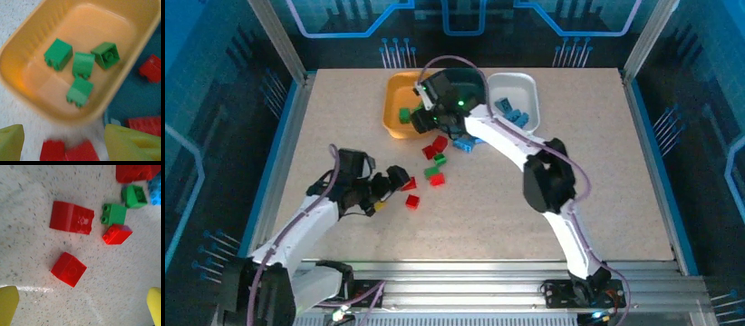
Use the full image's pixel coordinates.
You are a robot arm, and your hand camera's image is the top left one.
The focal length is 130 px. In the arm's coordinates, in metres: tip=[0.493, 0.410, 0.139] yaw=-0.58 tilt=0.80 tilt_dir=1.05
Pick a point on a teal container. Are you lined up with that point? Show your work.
Teal container: at (135, 97)
Spot straight below the gripper: (68, 128)
Gap right in the image ≈ 0.109 m
Gap up in the image ≈ 0.047 m
Image right, in the arm's axes = (cos(yaw), sin(yaw)) = (cos(-0.58), sin(-0.58)) = (0.836, -0.548)
Image up, in the arm's axes = (-sin(yaw), cos(yaw)) = (0.548, 0.836)
Move = gap right * image right + gap up * image up = 0.109 * (0.836, -0.548) + 0.047 * (0.548, 0.836) = (0.117, -0.020) m
New position = tip + move = (0.493, 0.410) + (0.117, -0.020) = (0.610, 0.390) m
Length of the move = sqrt(0.117^2 + (-0.020)^2) = 0.119 m
Lined up (within 0.02 m)? 0.119 >= 0.02, so no
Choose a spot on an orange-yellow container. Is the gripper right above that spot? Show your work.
Orange-yellow container: at (7, 67)
Spot straight below the gripper: (68, 128)
Gap right in the image ≈ -0.088 m
Gap up in the image ≈ 0.089 m
Image right, in the arm's axes = (cos(yaw), sin(yaw)) = (cos(-0.58), sin(-0.58)) = (0.836, -0.548)
Image up, in the arm's axes = (-sin(yaw), cos(yaw)) = (0.548, 0.836)
Move = gap right * image right + gap up * image up = -0.088 * (0.836, -0.548) + 0.089 * (0.548, 0.836) = (-0.025, 0.123) m
New position = tip + move = (0.493, 0.410) + (-0.025, 0.123) = (0.468, 0.533) m
Length of the move = sqrt((-0.025)^2 + 0.123^2) = 0.126 m
Lined up (within 0.02 m)? 0.126 >= 0.02, so no
